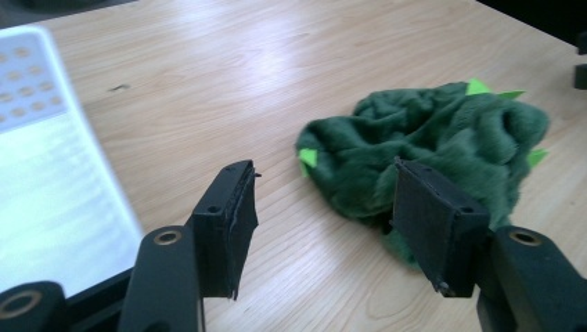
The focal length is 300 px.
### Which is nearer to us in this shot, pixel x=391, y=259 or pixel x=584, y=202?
Closer: pixel x=391, y=259

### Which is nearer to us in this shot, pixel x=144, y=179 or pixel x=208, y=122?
Closer: pixel x=144, y=179

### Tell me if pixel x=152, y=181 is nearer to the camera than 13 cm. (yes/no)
No

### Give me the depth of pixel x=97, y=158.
It's about 23.9 cm away.

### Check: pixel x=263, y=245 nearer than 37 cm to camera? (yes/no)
Yes

